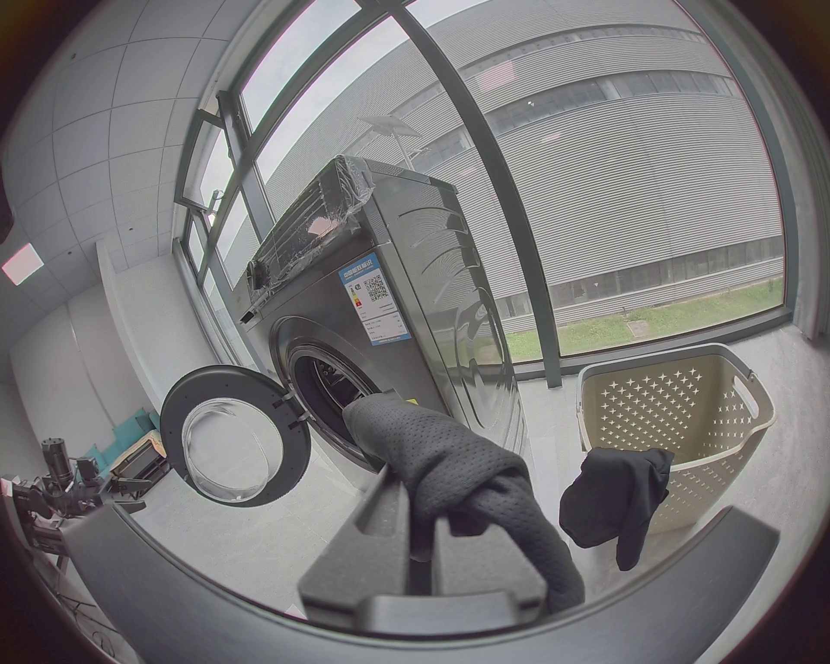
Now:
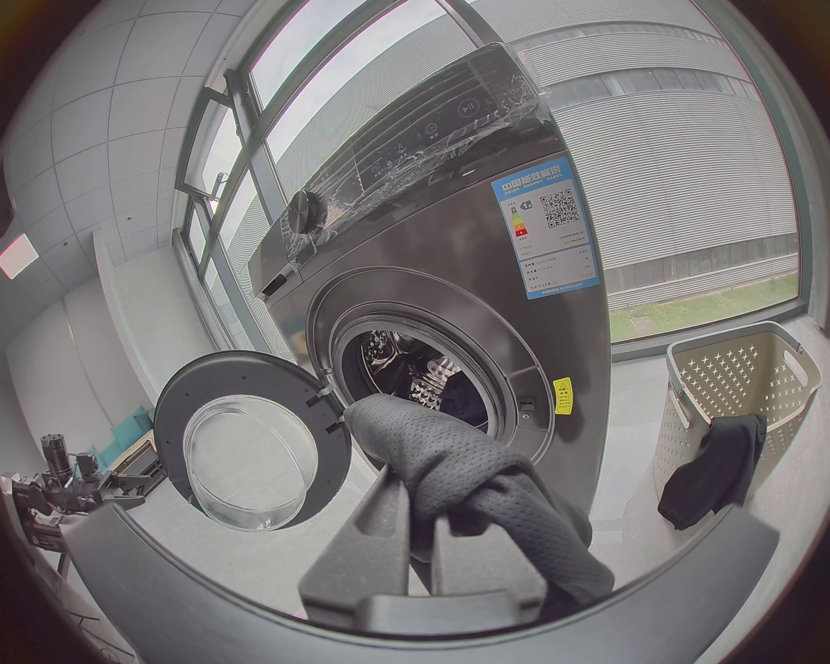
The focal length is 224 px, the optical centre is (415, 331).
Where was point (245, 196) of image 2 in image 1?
[238, 215]
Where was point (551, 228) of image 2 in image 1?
[373, 301]
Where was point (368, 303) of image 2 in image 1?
[301, 337]
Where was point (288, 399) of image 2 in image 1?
[259, 402]
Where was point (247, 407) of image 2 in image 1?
[230, 407]
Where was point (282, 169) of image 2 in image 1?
[270, 190]
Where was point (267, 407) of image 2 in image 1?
[245, 408]
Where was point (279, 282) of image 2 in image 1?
[249, 315]
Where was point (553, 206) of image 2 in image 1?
[371, 287]
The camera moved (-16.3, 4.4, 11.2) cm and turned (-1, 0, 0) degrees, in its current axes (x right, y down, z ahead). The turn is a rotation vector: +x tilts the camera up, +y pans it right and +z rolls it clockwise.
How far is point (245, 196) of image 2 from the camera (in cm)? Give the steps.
Same point in image 1: (238, 215)
Lens distortion: too large to triangulate
Estimated depth ≈ 146.5 cm
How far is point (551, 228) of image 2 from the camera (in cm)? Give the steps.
Same point in image 1: (373, 301)
Lens distortion: too large to triangulate
Estimated depth ≈ 15.8 cm
